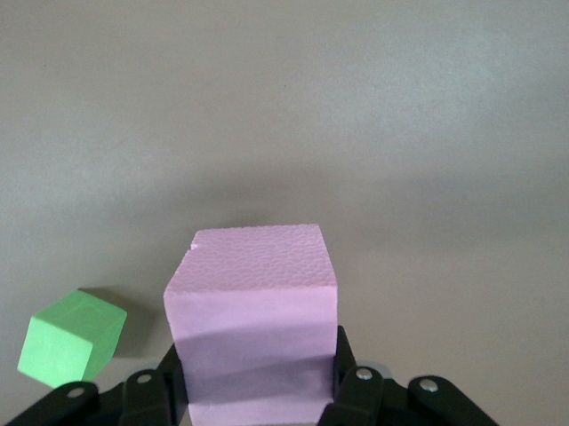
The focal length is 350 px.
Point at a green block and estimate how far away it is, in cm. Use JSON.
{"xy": [71, 347], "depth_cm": 29.9}
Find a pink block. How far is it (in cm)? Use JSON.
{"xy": [253, 294], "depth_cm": 11.2}
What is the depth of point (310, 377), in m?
0.124
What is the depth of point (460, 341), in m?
0.334
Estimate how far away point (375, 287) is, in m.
0.330
